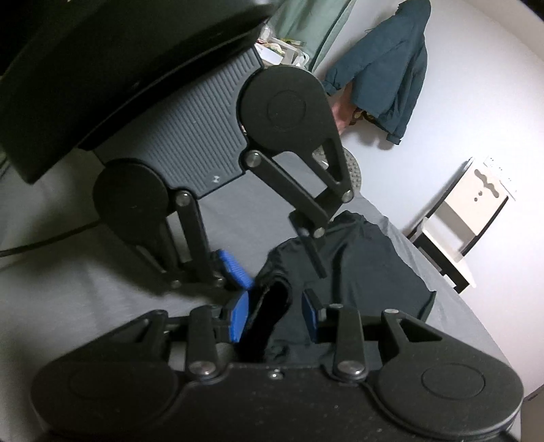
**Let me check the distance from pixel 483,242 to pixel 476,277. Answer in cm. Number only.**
24.3

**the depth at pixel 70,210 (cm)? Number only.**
16.3

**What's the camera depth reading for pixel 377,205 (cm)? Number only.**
158.2

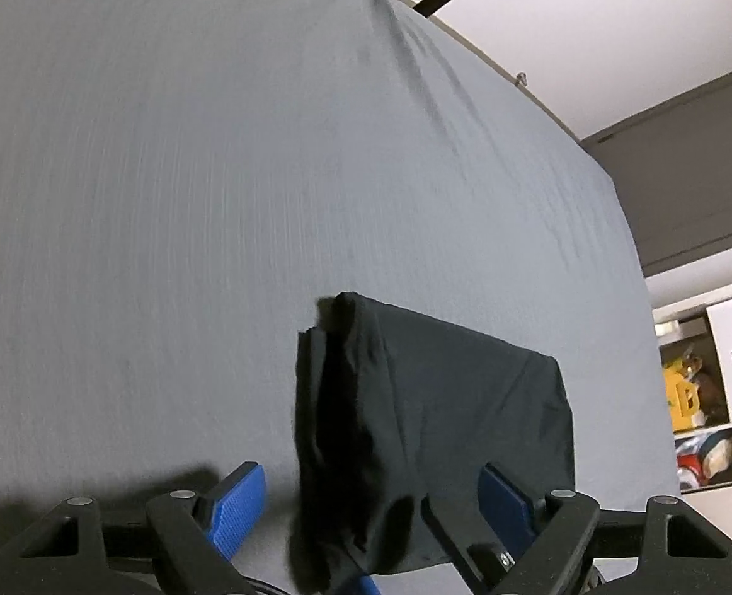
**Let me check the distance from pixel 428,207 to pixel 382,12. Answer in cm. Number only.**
19.8

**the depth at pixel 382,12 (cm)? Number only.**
34.1

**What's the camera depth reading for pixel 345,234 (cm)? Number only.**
21.4

